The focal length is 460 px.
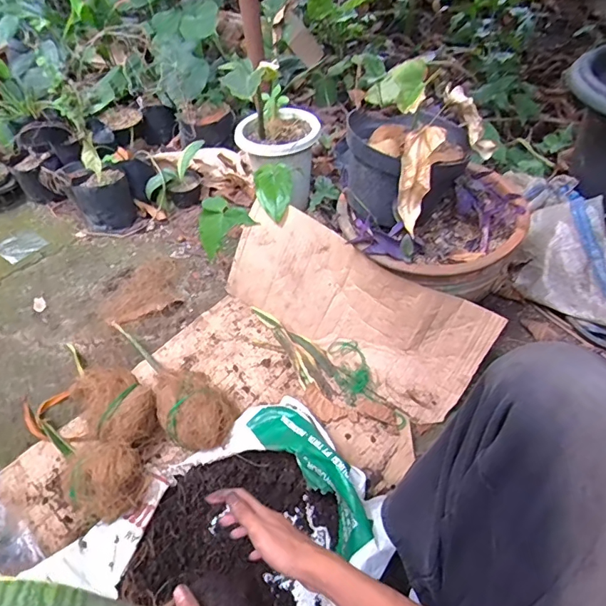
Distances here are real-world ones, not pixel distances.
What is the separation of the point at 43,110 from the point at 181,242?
635 mm

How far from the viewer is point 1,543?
661 mm

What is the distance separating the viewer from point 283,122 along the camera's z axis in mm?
1144

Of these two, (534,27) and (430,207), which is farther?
(534,27)

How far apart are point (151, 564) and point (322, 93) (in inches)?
61.53

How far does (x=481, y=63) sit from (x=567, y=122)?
0.34m

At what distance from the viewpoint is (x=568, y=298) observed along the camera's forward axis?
0.91m

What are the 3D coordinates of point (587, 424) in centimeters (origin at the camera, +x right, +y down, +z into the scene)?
(18.7, 8.0, 30.3)

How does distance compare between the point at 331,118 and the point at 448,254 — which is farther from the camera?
the point at 331,118

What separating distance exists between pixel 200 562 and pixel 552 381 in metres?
0.58

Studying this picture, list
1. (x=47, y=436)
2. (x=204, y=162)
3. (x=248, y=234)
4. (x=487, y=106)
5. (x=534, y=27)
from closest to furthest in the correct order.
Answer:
(x=47, y=436) < (x=248, y=234) < (x=204, y=162) < (x=487, y=106) < (x=534, y=27)

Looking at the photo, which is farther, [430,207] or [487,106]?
[487,106]

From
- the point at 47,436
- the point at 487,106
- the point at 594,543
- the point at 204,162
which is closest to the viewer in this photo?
the point at 594,543

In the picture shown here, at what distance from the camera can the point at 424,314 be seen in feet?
2.70

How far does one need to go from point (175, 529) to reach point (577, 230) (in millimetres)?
914

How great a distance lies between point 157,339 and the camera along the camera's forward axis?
0.96 metres

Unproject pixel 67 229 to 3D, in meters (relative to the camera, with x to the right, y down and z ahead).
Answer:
(-0.624, -0.195, 1.217)

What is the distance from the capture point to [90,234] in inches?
46.92

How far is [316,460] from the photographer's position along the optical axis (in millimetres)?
677

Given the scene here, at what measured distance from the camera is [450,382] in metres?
0.82

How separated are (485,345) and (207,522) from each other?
21.32 inches

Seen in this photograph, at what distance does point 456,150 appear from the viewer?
84.2 cm

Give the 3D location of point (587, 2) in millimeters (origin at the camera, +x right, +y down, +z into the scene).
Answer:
(1188, -1257, 1922)
